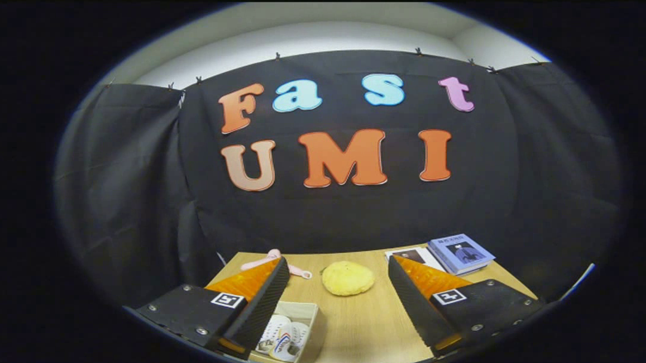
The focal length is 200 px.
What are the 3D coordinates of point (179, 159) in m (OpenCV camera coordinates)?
(-0.807, -0.158, 0.878)

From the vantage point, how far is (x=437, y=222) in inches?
31.91

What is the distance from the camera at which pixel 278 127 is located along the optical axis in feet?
2.737

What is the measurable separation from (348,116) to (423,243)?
763mm

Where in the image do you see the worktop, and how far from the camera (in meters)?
(362, 322), 0.399 meters

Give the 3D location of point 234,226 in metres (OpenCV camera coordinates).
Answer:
(-0.484, 0.271, 0.960)

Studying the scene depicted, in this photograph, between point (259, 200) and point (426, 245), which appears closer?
point (426, 245)

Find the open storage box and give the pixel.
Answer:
[308, 329]

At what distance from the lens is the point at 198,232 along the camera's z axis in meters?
0.955

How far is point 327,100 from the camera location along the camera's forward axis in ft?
2.586

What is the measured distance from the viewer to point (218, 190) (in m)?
0.937

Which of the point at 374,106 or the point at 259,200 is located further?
the point at 259,200

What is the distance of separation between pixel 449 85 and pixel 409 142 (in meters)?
0.441

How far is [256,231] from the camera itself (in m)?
0.945

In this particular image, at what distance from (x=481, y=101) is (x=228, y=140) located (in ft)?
4.318

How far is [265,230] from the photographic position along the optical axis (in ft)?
3.058

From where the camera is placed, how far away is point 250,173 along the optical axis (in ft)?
2.910

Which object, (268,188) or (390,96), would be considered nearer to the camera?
(390,96)

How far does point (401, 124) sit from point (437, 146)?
0.198 m
